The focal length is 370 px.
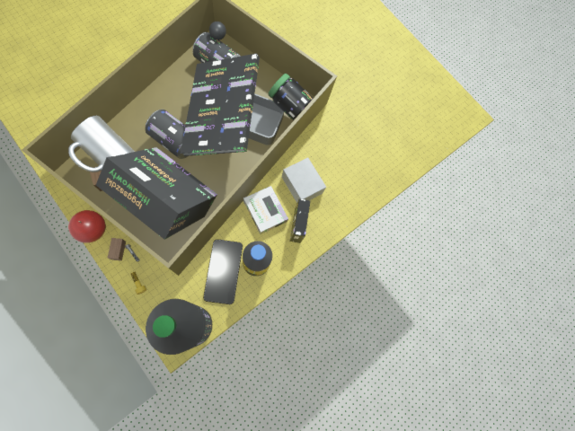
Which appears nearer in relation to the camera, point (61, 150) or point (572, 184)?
point (61, 150)

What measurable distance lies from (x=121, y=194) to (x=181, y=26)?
475mm

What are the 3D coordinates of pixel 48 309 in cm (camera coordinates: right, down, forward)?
(-75.9, 29.9, 118.2)

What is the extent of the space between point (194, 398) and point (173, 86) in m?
1.30

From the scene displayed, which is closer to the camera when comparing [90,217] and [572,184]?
[90,217]

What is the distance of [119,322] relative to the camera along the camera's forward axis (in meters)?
1.66

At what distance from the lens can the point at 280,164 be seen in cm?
96.0

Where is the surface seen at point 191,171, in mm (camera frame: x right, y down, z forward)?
(-238, -111, 925)

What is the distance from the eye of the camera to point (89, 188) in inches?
34.82

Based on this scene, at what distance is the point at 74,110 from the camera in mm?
816

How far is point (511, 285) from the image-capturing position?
1920 millimetres

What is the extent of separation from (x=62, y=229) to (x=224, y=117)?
133.3cm

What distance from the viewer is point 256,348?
66.78 inches

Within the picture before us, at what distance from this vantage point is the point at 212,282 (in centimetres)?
84.9

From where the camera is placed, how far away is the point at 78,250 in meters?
1.73

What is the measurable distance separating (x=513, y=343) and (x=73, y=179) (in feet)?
6.62

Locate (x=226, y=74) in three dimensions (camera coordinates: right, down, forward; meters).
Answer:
(-0.140, -0.328, 0.860)

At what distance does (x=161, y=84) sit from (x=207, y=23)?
21.9 centimetres

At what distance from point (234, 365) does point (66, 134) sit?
1220 millimetres

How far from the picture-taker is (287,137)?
34.74 inches

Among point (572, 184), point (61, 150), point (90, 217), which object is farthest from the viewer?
point (572, 184)

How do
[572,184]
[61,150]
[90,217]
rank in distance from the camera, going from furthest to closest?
[572,184] → [61,150] → [90,217]

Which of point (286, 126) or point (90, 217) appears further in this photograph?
point (286, 126)
